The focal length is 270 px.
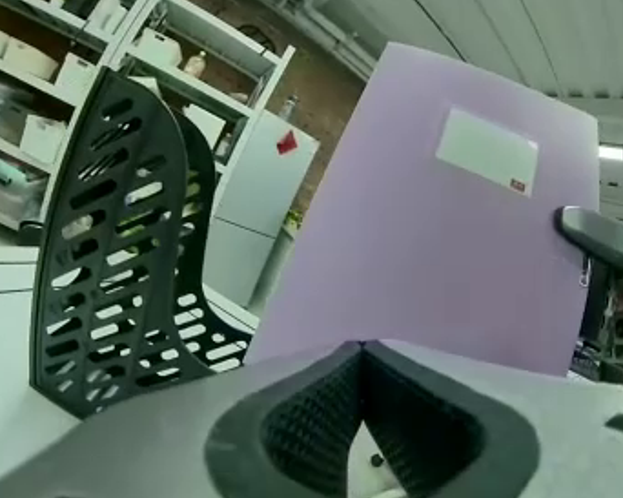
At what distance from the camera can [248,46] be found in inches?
64.03

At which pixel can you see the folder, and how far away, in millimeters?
(445, 219), 178 millimeters

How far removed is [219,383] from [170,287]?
12.7cm

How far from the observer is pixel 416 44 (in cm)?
220.6

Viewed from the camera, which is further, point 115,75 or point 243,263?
point 243,263

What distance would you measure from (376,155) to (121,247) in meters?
0.207

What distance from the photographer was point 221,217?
6.659 ft

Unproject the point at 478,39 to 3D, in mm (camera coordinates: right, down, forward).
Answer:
(1408, -1815, 1697)

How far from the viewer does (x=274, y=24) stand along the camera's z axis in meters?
2.179

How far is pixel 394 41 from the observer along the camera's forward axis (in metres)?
2.318

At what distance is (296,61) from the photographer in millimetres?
2400

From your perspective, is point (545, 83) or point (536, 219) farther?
point (545, 83)

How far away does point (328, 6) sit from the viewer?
2195mm

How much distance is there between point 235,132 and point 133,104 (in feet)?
6.860

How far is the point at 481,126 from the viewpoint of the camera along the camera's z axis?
181mm

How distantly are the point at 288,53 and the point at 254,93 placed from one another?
53.9 cm

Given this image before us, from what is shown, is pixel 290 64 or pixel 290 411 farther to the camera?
pixel 290 64

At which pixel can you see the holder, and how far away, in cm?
[117, 234], 19.6 cm

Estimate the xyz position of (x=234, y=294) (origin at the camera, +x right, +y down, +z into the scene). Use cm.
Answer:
(-64.2, 38.1, 230.5)
